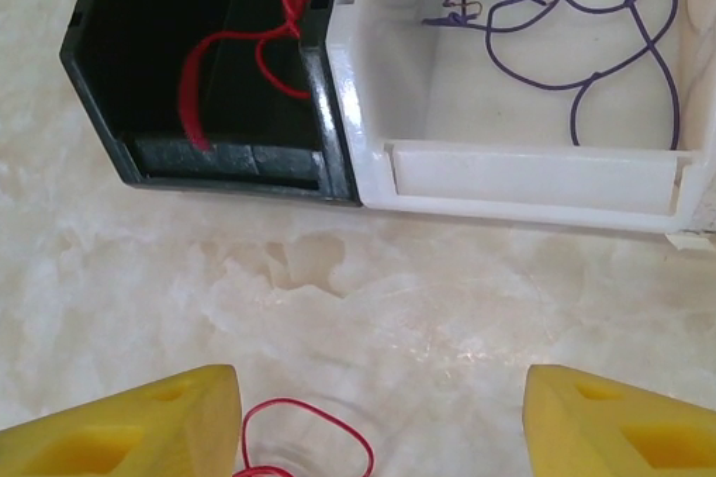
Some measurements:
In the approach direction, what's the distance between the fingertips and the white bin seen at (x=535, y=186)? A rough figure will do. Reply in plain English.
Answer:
The fingertips would come level with the white bin seen at (x=535, y=186) after a forward move of 9 centimeters.
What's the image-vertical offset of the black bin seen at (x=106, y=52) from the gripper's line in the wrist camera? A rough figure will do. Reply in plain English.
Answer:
In end-effector coordinates, the vertical delta from the gripper's pointing axis to the black bin seen at (x=106, y=52) is 2 centimeters up.
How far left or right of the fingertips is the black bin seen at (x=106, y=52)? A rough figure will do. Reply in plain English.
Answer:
The off-center distance of the black bin seen at (x=106, y=52) from the gripper centerline is 11 centimeters left.
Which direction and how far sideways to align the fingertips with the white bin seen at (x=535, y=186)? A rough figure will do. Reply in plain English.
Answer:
The lateral offset of the white bin seen at (x=535, y=186) from the gripper fingertips is 5 centimeters right.
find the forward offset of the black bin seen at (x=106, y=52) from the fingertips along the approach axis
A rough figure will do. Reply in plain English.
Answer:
Along the tool axis, the black bin seen at (x=106, y=52) sits beyond the tool tip by 16 centimeters.
